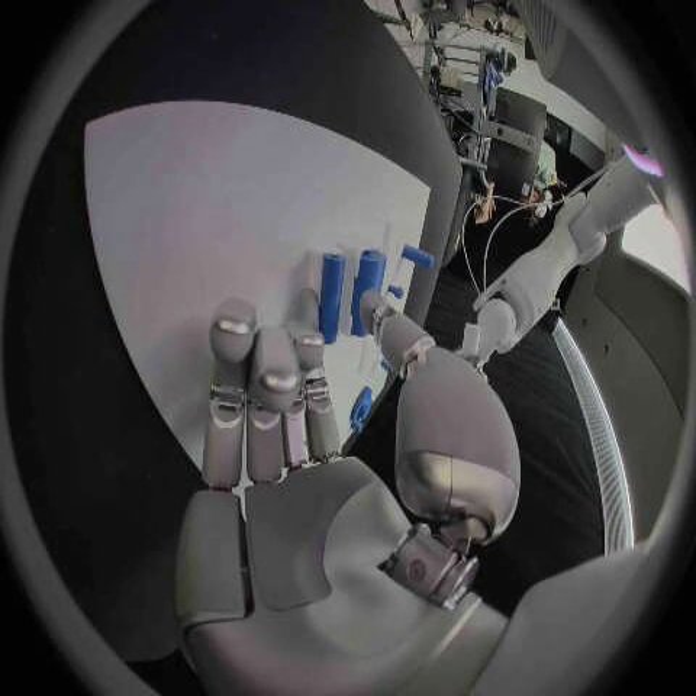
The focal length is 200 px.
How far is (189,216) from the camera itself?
61 millimetres

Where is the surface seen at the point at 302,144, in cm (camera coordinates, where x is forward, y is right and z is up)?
(9.0, -2.4, 9.4)

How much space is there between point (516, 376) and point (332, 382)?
5.495 ft

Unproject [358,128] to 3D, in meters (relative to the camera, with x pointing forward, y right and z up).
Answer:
(0.117, 0.012, 0.137)

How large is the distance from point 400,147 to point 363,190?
88 millimetres

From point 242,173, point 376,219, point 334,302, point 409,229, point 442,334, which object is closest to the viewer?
point 242,173

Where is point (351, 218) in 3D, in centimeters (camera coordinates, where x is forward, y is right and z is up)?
(15.1, 0.6, 8.6)

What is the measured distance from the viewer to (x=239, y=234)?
0.279 ft

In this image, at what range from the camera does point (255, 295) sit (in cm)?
10.7

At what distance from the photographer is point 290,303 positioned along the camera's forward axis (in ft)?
0.44

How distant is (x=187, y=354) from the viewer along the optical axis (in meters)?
0.08

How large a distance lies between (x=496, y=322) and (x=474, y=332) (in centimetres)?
5.1

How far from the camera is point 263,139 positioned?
0.07 m

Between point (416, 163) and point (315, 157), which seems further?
point (416, 163)

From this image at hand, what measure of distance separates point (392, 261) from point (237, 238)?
0.20 meters

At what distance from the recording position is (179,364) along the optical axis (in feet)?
0.26

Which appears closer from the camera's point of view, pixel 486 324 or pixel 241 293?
pixel 241 293

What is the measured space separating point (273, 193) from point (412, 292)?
1.209ft

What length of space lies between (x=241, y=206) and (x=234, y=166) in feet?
0.06

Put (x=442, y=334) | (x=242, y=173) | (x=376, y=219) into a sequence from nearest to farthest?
(x=242, y=173), (x=376, y=219), (x=442, y=334)

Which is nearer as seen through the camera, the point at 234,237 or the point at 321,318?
the point at 234,237

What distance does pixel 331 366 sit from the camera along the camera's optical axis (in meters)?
0.21

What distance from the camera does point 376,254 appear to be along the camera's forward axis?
0.505 ft
